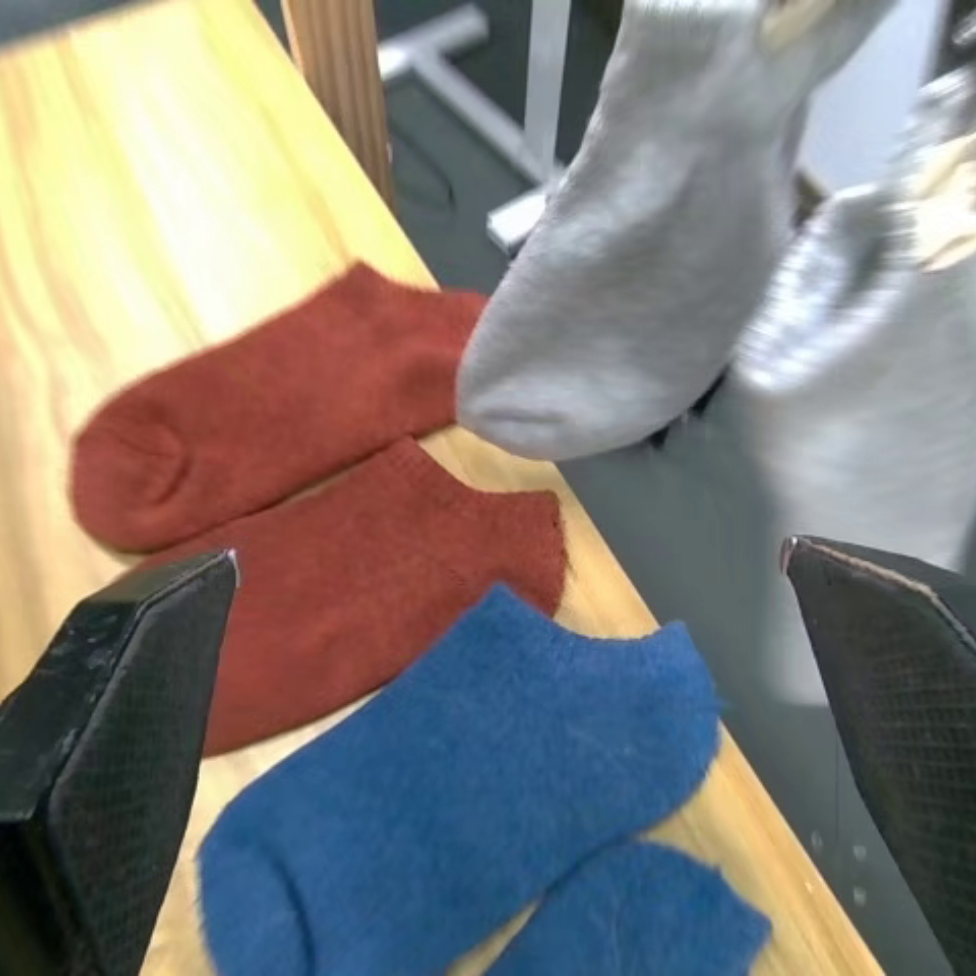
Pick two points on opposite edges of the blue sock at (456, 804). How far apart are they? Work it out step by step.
Physical size ~ 7.6 cm
Endpoints: (381, 696), (524, 903)
Size in the image = sqrt((524 - 381)**2 + (903 - 696)**2) = 252 px
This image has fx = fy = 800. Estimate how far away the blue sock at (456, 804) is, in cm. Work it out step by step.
Depth = focal length * physical size / size in the image = 800 * 7.6 / 252 = 24.1 cm
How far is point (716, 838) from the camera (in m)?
0.248
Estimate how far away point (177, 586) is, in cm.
8.6
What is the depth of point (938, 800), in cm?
7.2
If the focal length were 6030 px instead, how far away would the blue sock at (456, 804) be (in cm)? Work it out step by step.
Depth = focal length * physical size / size in the image = 6030 * 7.6 / 252 = 181.9 cm
